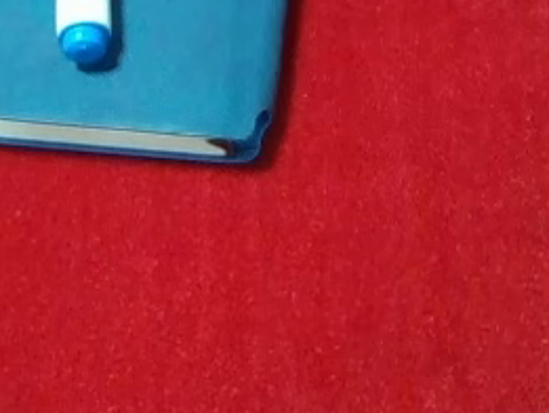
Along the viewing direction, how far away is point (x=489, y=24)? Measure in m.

0.409 m

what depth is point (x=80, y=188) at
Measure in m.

0.377 m

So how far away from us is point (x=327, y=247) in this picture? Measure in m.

0.370 m

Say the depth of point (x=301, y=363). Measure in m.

0.352 m

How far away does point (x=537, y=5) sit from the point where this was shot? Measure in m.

0.413 m

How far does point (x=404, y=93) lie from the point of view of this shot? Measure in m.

0.396 m

